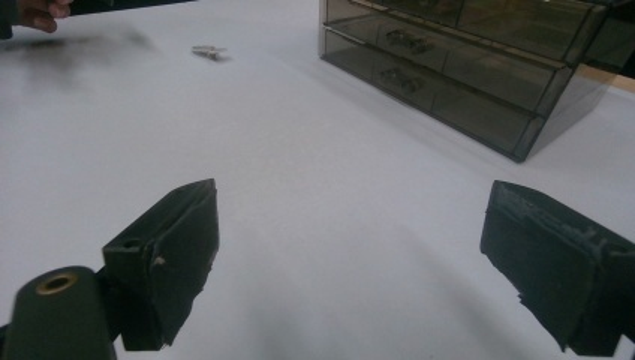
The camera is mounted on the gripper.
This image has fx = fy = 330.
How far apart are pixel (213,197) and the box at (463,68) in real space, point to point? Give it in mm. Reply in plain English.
The distance of pixel (213,197) from the box at (463,68) is about 220 millimeters.
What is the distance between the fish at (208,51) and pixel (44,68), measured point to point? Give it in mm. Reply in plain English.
From the fish at (208,51) to pixel (44,68) it is 170 millimeters.
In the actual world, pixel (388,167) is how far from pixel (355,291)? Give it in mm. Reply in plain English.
The segment joining pixel (388,167) and pixel (355,291) has a length of 97 millimeters.
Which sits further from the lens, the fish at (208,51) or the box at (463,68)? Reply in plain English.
Of the box at (463,68) and the fish at (208,51), the one farther from the camera is the fish.
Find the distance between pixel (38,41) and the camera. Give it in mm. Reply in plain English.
The distance between the lens and pixel (38,41) is 396 millimeters.
